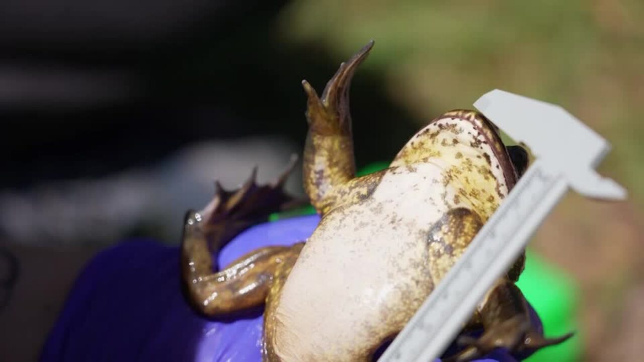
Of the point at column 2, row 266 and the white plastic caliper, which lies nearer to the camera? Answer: The white plastic caliper
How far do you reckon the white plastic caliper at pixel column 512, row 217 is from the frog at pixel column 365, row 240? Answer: 7.2 cm
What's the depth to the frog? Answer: 40.8 cm
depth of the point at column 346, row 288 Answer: 40.5 cm
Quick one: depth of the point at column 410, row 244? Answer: 40.2 cm
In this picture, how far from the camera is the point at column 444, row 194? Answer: 40.9 cm
